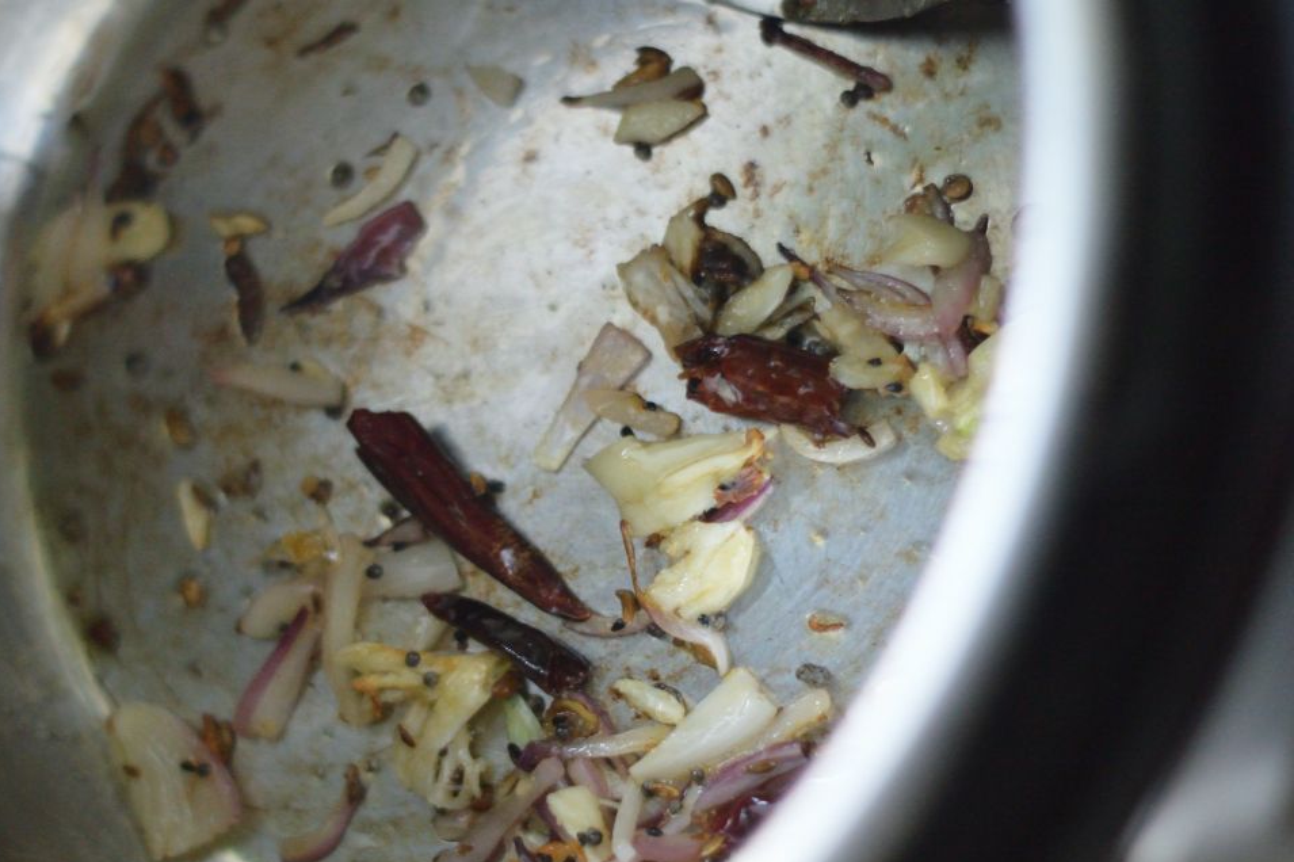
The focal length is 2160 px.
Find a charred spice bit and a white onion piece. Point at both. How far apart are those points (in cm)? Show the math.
Charred spice bit: pixel (823, 57), depth ≈ 26.9 cm
White onion piece: pixel (344, 625), depth ≈ 28.2 cm
Offset in the image plane ≈ 9.3 cm
Depth offset = 28.2 - 26.9 = 1.3 cm
Distance = √(offset in the image plane² + depth offset²) = √(9.3² + 1.3²) = 9.4 cm
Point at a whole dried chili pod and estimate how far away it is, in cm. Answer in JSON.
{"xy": [457, 507], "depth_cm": 27.7}
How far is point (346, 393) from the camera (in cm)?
29.2
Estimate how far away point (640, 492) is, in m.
0.271
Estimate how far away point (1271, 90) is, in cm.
18.6
